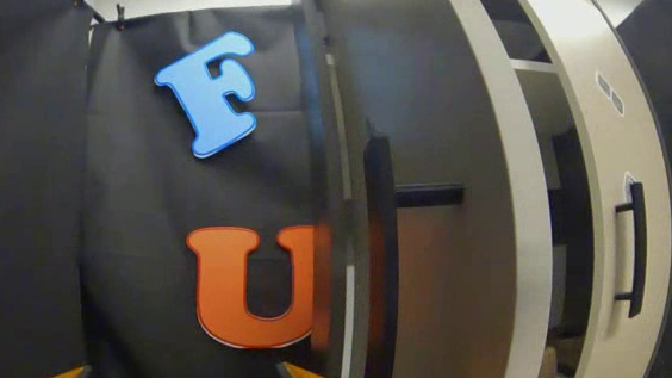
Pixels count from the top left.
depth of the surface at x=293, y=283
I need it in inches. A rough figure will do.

35 in

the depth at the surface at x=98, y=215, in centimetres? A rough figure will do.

72 cm

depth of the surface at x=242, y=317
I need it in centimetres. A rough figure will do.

83 cm

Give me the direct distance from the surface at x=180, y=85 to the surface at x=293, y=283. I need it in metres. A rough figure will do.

0.65 m

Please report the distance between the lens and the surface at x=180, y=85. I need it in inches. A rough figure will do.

36 in

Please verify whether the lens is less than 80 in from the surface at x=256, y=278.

yep

